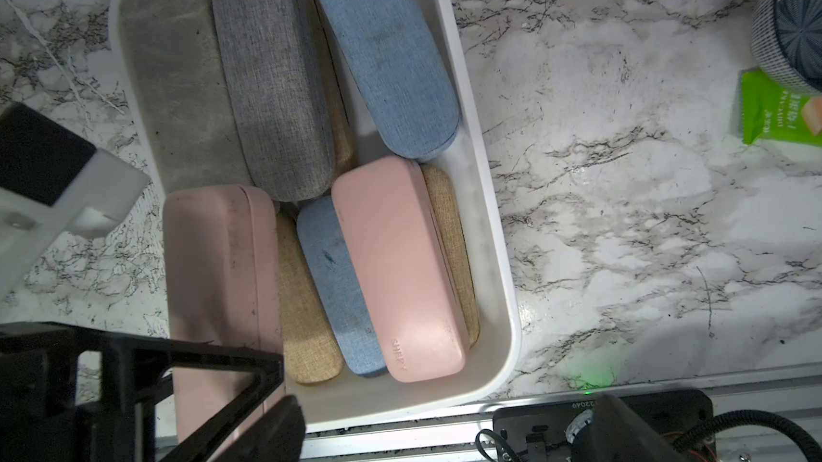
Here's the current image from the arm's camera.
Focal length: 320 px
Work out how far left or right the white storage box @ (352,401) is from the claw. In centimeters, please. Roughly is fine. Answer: left by 8 centimeters
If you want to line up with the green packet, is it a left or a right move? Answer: right
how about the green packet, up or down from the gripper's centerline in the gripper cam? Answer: up
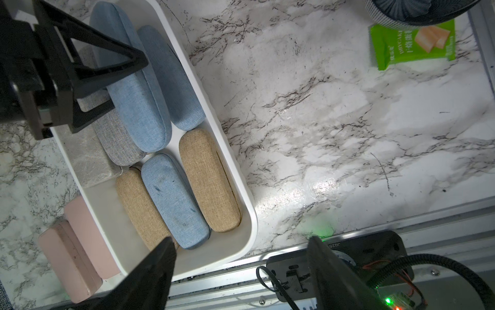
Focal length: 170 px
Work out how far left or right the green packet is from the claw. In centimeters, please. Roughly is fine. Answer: right by 22 centimeters
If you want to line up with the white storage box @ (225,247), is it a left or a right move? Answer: left
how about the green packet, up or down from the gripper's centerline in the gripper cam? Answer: up
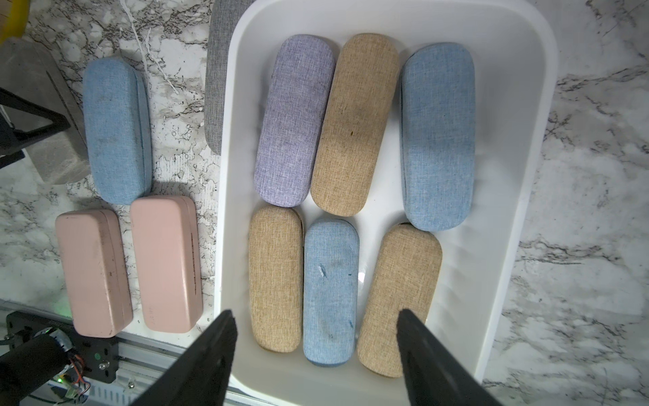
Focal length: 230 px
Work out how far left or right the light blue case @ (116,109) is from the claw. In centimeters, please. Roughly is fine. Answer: left by 23 centimeters
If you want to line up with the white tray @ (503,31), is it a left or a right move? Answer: right
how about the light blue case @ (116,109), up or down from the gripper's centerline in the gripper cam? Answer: up
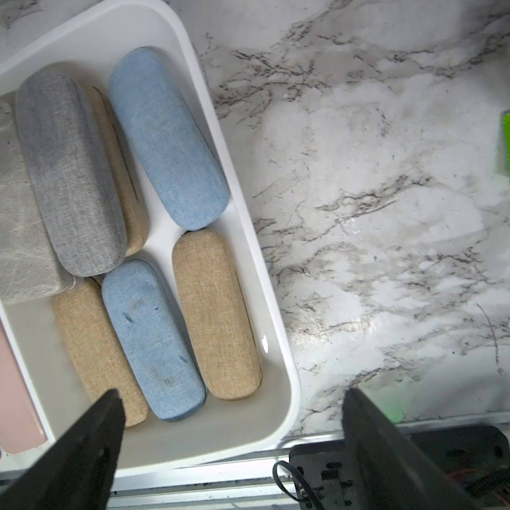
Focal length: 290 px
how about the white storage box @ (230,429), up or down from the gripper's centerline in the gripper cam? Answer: down
